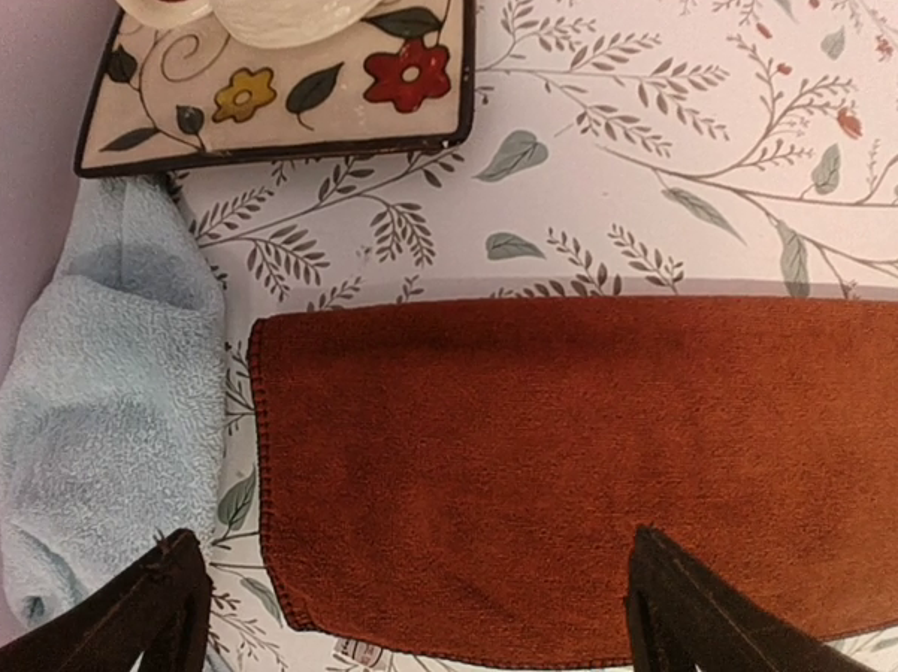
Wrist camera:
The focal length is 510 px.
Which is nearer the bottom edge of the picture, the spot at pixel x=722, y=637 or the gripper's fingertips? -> The spot at pixel x=722, y=637 is closer to the bottom edge than the gripper's fingertips.
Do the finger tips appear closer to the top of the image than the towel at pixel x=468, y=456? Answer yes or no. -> No.
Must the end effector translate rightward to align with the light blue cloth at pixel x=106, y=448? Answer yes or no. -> No
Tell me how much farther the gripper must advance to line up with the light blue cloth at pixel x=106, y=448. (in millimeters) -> Roughly 77 millimeters.
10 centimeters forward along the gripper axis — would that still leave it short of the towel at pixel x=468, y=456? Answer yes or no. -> No
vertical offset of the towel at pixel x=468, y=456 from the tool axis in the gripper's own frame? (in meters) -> For the arm to point straight at the towel at pixel x=468, y=456, its up/down shift in the gripper's frame is 0.042 meters down.
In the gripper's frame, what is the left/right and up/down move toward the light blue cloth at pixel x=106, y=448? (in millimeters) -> Go 131 millimeters to the left and 46 millimeters down.
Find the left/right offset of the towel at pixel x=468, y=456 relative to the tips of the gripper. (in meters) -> 0.019 meters to the right or so.
